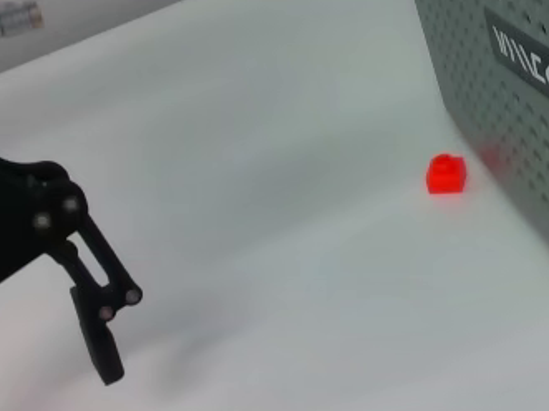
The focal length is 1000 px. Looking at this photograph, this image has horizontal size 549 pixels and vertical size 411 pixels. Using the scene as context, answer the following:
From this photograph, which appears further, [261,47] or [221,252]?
[261,47]

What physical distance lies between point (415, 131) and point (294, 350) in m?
0.144

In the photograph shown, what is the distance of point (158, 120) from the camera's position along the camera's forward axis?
0.587 metres

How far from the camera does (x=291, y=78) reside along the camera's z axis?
575mm

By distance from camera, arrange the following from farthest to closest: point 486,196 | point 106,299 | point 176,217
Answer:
point 176,217, point 486,196, point 106,299

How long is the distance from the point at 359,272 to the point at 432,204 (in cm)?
4.8

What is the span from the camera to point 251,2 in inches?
26.50

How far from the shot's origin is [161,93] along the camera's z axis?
2.001 feet

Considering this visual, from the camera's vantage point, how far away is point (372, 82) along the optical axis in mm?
545

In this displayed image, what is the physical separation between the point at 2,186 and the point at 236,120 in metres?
0.257

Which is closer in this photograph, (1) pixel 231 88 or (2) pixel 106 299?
(2) pixel 106 299

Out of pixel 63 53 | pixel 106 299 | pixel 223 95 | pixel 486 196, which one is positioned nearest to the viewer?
pixel 106 299

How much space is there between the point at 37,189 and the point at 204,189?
0.194 meters

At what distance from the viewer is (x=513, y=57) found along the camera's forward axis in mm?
335

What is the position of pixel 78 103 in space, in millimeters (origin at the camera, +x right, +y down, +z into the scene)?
(-121, -64, 634)

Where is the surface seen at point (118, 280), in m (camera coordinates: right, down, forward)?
(-0.058, 0.028, 0.385)

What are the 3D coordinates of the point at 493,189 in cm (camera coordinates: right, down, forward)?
(9.7, -0.7, 44.0)

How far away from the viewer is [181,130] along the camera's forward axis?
0.569m

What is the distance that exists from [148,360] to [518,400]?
0.518 feet

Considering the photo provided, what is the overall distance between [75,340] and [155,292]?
0.039 metres

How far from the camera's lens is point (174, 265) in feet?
1.552

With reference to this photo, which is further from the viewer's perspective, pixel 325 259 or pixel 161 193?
pixel 161 193

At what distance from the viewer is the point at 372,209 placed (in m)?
0.458
